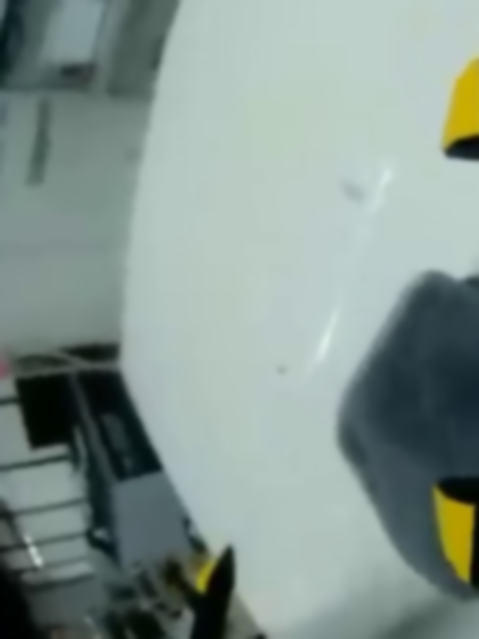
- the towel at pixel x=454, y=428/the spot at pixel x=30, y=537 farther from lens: the spot at pixel x=30, y=537
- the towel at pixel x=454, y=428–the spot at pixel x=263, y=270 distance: 0.29 m
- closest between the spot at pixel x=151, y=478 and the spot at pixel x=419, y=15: the spot at pixel x=419, y=15
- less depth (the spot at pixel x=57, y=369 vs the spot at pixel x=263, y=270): the spot at pixel x=263, y=270
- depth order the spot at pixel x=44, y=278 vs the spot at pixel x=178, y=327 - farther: the spot at pixel x=44, y=278
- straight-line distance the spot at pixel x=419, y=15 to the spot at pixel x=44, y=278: 2.51 m
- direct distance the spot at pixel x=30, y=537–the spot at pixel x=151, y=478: 3.85 m
